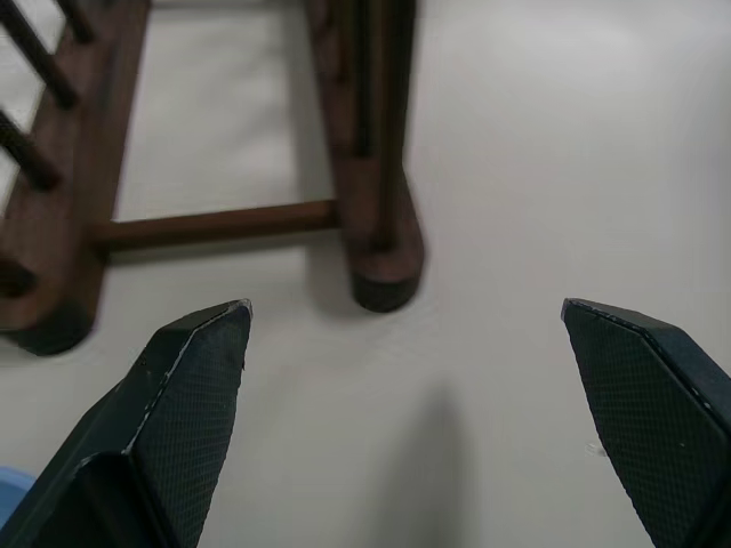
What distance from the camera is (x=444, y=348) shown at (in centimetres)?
13.7

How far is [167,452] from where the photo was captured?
63mm

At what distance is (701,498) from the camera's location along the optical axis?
0.06 meters

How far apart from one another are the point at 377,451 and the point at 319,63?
0.17 m

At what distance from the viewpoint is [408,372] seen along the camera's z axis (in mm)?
134

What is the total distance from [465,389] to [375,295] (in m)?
0.04

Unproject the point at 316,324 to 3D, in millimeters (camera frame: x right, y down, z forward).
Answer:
(-15, 15, 141)

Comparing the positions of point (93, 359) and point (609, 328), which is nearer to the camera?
point (609, 328)

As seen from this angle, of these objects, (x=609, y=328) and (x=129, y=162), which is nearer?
(x=609, y=328)

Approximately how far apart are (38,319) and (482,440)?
13.2 cm

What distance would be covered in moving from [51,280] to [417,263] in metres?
0.11

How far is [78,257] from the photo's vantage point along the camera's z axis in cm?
14.5

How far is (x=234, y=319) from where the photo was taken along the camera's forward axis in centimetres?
9.4

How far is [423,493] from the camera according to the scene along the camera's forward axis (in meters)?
0.12

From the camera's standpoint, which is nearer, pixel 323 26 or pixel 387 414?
pixel 387 414

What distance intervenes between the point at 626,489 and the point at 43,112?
0.22 metres

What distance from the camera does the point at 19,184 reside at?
156mm

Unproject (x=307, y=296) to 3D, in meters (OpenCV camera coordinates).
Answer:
(-0.018, 0.006, 0.147)

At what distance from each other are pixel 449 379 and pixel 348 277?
46mm

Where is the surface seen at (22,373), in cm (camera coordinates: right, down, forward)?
(-10.1, 2.9, 13.1)

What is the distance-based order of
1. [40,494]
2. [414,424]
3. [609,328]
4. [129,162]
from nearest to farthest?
1. [40,494]
2. [609,328]
3. [414,424]
4. [129,162]

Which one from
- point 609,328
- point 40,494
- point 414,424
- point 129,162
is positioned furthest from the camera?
point 129,162

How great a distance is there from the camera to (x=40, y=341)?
0.13 m
